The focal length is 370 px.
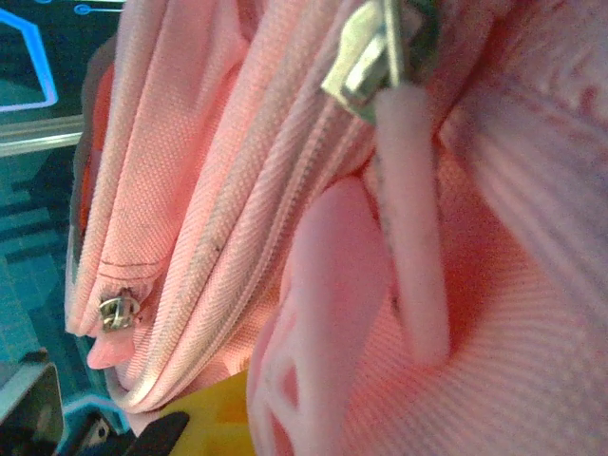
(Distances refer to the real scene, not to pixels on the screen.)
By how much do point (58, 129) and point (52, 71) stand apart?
17.2cm

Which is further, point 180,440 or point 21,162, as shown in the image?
point 21,162

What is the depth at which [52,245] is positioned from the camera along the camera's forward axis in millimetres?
697

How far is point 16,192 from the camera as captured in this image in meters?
0.679

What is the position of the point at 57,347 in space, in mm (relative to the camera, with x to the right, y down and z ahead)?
(-459, 214, 681)

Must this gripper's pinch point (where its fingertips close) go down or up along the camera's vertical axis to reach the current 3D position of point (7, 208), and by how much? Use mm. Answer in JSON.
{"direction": "up", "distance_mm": 77}

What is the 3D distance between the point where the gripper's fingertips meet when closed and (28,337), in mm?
775

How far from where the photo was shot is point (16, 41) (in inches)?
18.71

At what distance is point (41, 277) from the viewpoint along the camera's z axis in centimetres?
68.3

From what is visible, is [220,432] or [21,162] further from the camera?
[21,162]

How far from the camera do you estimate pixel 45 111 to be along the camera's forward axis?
0.658 metres

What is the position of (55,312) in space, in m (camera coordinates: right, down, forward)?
(-0.466, 0.150, 0.686)

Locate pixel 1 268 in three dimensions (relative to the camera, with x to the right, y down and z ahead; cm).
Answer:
(-54.3, 6.5, 65.8)

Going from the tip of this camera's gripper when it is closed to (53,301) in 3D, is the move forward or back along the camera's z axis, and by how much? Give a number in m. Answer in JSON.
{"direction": "forward", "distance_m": 0.594}

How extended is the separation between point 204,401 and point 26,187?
2.646 feet

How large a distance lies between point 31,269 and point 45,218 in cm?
9.8

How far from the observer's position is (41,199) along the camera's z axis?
2.283 feet

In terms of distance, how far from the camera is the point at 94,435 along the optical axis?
19.7cm

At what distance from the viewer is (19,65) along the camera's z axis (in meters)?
0.521

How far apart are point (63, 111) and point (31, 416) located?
69.6 centimetres

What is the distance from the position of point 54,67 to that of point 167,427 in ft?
2.180

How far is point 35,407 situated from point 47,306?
2.149 feet

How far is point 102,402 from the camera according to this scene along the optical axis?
70.0 cm

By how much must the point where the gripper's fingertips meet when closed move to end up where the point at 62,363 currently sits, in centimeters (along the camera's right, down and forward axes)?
(-45.1, 20.9, 58.8)
